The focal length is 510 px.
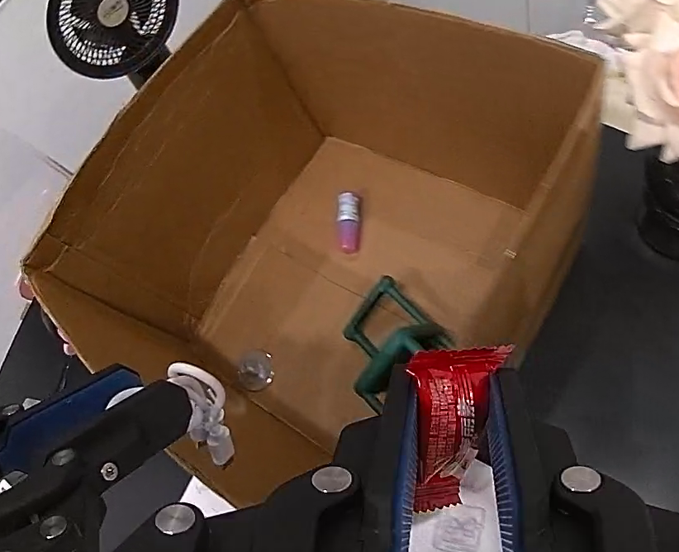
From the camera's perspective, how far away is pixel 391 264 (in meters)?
0.444

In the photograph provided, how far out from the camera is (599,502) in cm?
6.6

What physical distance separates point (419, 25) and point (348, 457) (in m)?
0.264

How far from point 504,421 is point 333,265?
1.243 feet

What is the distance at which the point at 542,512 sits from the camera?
0.070 meters

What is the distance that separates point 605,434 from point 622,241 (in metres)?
0.168

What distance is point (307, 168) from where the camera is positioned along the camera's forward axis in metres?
0.517

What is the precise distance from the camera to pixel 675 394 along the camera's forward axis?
330mm

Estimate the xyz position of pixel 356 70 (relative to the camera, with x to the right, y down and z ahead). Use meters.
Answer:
(0.009, -0.157, 0.370)

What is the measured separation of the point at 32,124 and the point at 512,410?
1153mm

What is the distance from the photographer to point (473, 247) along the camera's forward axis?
0.412 meters

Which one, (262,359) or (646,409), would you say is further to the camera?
(262,359)

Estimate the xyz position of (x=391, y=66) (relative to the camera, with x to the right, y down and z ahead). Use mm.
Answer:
(32, -146, 335)

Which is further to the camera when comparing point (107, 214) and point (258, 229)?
point (258, 229)

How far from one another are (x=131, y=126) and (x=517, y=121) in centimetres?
28.0

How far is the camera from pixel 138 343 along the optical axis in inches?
15.20

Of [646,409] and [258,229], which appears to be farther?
[258,229]

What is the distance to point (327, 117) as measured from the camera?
476 millimetres

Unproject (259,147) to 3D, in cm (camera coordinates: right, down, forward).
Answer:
(-7.8, -11.9, 46.8)

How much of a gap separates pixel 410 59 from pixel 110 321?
0.981ft

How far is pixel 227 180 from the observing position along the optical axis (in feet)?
1.514
